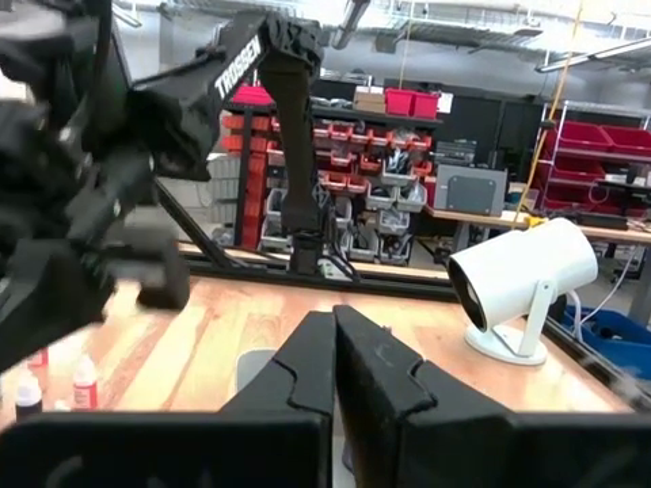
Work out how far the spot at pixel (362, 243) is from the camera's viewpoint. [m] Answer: 2.380 metres
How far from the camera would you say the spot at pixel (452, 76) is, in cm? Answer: 476.9 centimetres
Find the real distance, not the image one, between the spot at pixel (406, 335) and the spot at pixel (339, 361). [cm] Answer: 54.5 centimetres
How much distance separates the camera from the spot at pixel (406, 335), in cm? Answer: 61.4 centimetres
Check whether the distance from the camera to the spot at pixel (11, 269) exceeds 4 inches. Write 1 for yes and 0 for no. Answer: 1
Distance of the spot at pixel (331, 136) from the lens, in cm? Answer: 222.4 centimetres
